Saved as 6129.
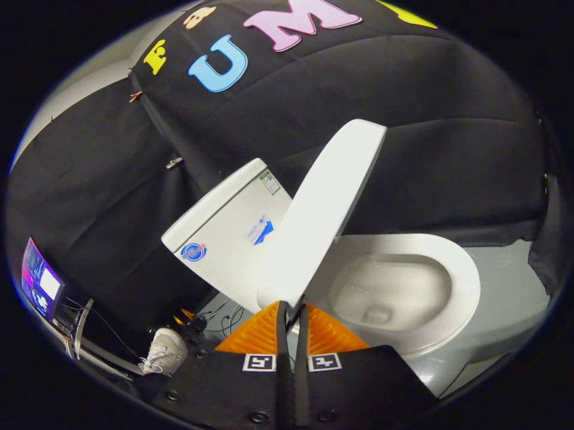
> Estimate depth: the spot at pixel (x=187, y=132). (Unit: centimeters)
About 101.9 cm
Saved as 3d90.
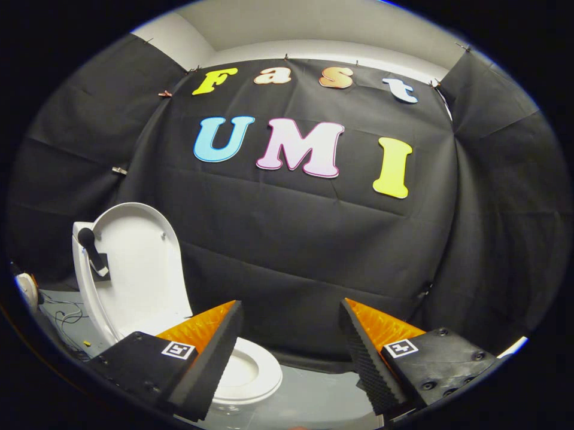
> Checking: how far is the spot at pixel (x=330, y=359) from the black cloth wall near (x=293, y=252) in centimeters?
About 62.1 cm
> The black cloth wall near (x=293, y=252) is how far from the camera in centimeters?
About 76.1 cm
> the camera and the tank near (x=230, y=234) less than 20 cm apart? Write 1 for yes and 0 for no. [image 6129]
0
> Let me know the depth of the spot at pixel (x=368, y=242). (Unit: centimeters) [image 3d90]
About 72.7 cm
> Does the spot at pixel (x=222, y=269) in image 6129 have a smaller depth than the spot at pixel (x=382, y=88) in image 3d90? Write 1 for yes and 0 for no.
1
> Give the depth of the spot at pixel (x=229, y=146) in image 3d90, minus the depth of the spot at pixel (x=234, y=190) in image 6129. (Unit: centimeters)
46.2 cm
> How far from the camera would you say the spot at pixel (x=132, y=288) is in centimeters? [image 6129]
About 80.8 cm
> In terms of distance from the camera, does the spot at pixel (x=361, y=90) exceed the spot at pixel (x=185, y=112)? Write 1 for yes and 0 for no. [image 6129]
0
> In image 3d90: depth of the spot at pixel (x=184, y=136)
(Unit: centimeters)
About 99.6 cm
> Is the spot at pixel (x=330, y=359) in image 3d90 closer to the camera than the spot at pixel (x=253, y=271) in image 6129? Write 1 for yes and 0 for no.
0
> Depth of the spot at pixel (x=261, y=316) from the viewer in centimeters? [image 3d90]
About 73.7 cm
